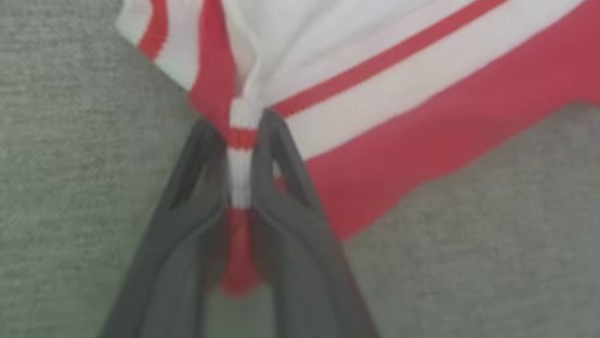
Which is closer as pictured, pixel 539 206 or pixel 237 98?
pixel 237 98

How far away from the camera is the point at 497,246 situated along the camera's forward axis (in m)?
0.13

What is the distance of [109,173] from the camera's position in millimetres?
103

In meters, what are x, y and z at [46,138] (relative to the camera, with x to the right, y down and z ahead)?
(-0.049, -0.006, 0.100)

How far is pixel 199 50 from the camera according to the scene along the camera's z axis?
103mm

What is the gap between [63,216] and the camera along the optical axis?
3.97 inches

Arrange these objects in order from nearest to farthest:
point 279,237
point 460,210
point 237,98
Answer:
point 279,237 < point 237,98 < point 460,210

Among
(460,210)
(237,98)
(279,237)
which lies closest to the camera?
(279,237)

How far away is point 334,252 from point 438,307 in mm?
59

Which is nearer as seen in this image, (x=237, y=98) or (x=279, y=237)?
(x=279, y=237)

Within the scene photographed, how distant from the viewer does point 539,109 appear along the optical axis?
5.17 inches

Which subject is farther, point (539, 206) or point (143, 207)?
point (539, 206)

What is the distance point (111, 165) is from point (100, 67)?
0.02m

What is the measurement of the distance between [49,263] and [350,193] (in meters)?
0.06

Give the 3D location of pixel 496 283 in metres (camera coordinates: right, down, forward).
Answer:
(0.044, 0.025, 0.128)

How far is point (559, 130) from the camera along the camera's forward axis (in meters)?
0.13

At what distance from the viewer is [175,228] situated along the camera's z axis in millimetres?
75

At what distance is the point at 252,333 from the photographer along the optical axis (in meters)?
0.11

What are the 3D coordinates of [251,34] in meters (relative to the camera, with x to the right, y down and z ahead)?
(-0.010, -0.027, 0.105)

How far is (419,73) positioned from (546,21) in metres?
0.04

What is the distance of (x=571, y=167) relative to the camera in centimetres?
13.5

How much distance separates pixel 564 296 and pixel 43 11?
0.432 ft

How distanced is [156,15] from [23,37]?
0.087 ft
